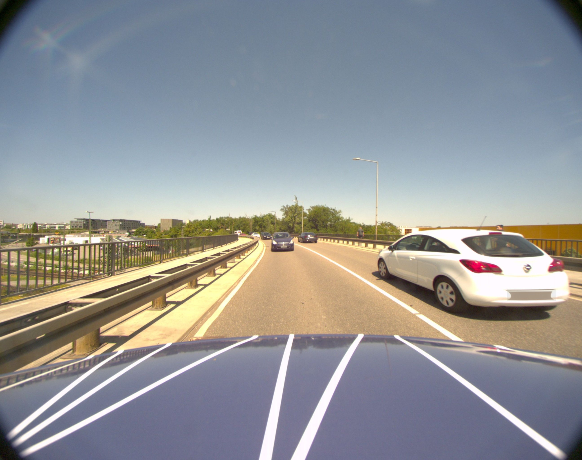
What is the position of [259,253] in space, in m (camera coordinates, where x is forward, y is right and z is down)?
(14.75, -2.34, 1.50)

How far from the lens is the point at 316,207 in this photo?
61.0m

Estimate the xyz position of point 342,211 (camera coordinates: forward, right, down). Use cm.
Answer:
(5202, 1276, -543)

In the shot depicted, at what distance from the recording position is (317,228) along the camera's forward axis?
51.6 meters

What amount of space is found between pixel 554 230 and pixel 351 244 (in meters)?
98.4

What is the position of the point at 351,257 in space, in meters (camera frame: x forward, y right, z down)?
(12.16, 3.52, 1.50)

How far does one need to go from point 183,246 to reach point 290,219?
46.3m

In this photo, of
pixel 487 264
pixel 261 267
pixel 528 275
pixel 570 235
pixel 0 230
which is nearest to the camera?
pixel 528 275

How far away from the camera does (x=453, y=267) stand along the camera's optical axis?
3.56 metres

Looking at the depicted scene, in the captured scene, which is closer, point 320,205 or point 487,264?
point 487,264

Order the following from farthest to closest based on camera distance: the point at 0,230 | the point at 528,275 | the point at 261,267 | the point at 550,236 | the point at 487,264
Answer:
the point at 550,236 → the point at 0,230 → the point at 261,267 → the point at 487,264 → the point at 528,275

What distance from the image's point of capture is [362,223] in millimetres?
58006

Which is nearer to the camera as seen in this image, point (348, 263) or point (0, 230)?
point (348, 263)

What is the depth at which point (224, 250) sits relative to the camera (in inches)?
600

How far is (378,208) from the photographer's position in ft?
68.3

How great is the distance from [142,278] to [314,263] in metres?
6.89

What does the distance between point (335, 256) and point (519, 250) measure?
10195 millimetres

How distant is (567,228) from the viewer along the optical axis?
6731 cm

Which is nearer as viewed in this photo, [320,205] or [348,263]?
[348,263]

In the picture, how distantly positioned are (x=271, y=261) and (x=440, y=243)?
8.35m

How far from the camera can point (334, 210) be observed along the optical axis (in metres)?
51.1

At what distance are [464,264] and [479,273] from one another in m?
0.68

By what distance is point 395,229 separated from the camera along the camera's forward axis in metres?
53.7
